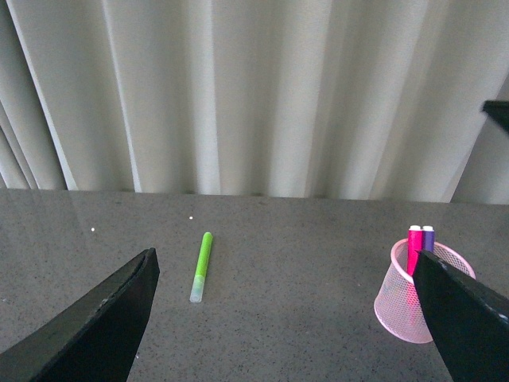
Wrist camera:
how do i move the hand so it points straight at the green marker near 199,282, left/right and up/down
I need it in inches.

left: 3.3 in / down: 10.2 in

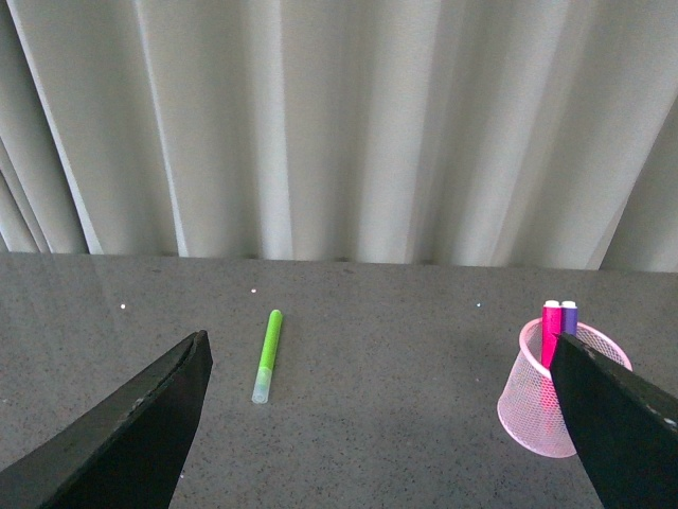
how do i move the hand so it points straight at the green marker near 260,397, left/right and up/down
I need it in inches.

left: 3.4 in / down: 10.4 in

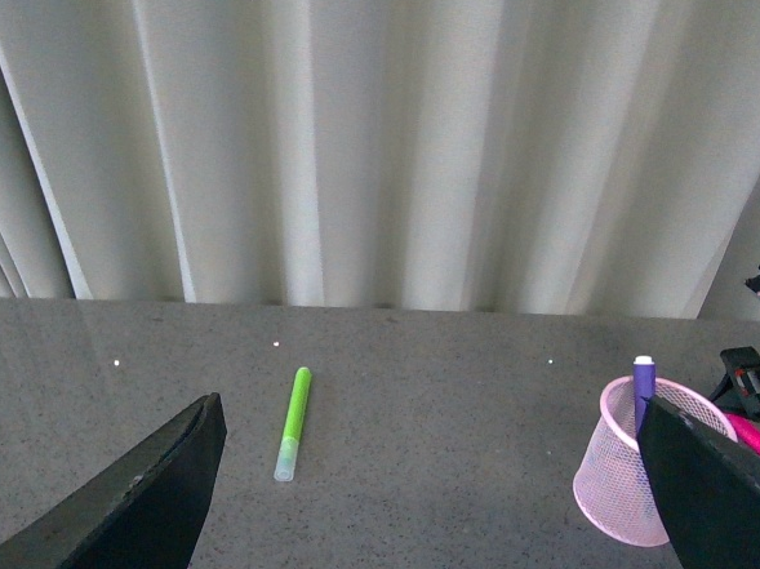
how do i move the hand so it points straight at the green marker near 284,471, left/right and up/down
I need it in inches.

left: 3.4 in / down: 10.3 in

